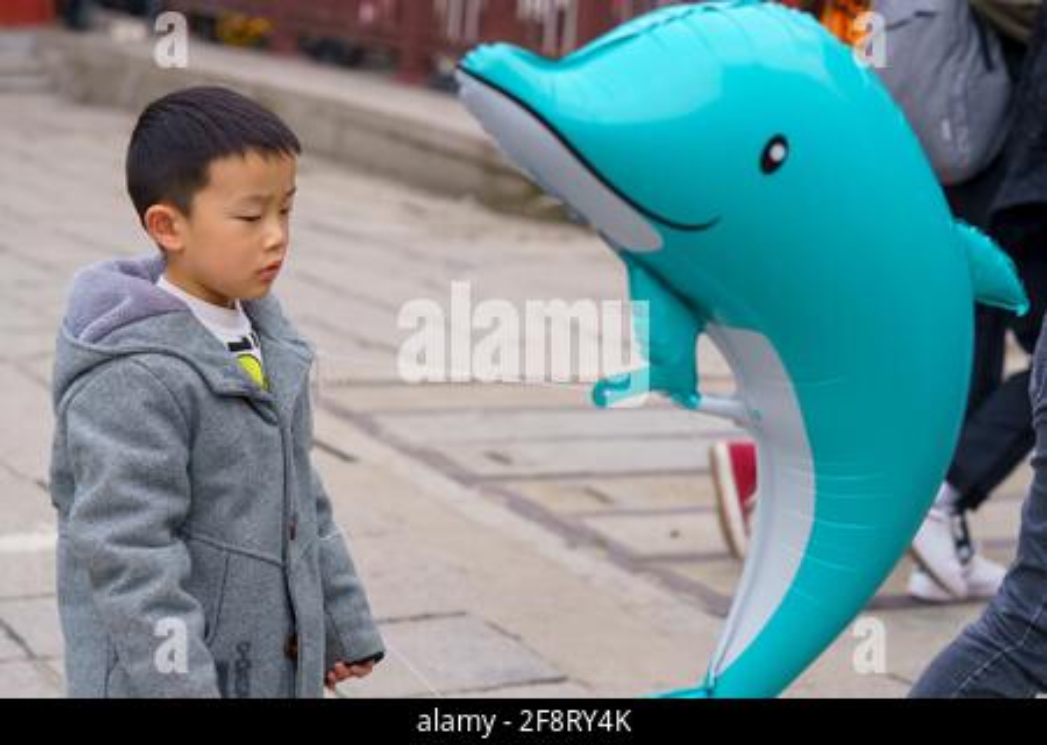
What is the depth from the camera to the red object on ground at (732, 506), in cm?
544.5
